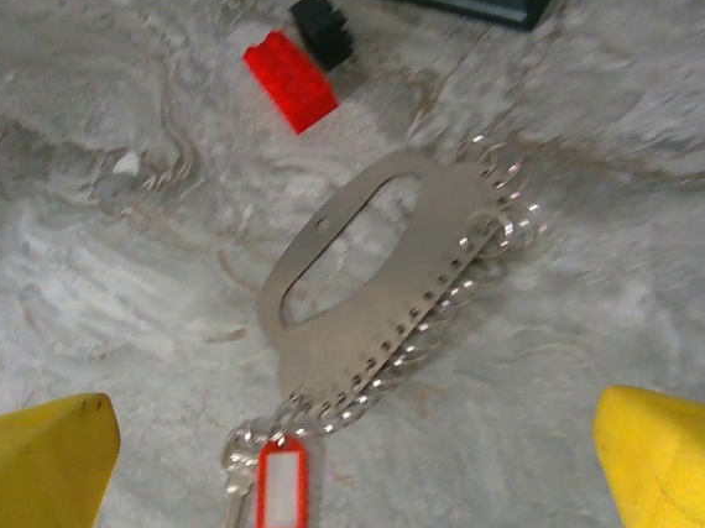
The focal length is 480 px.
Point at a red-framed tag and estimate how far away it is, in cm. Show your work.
Location: (281, 491)
Edge pixels: (256, 481), (308, 481)
Apparent size = 308 − 256 = 52 px
Physical size ≈ 2.4 cm
Distance = focal length × physical size ÷ apparent size = 480 × 2.4 ÷ 52 = 22.2 cm
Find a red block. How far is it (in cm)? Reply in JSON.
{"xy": [290, 80], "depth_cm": 28.1}
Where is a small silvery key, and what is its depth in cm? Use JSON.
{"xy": [238, 476], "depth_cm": 22.0}
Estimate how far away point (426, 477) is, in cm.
19.9
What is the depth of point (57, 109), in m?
0.364
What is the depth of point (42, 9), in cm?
42.7
